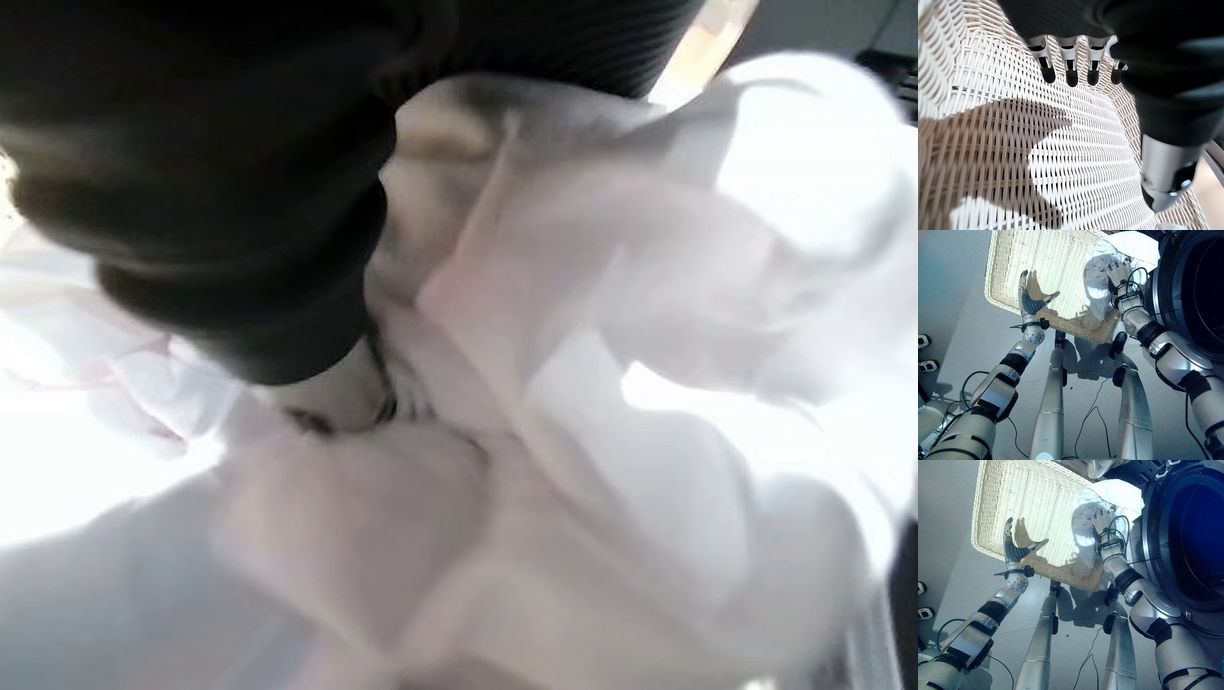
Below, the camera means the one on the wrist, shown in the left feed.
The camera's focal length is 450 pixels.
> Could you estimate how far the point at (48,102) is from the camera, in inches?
2.7 inches
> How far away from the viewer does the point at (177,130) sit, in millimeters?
76 millimeters
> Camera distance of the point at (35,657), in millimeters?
106 millimeters
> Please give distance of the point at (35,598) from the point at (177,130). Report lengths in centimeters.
11.6 centimeters
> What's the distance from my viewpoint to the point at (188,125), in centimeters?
7.6 centimeters
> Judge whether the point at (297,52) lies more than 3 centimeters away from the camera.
yes
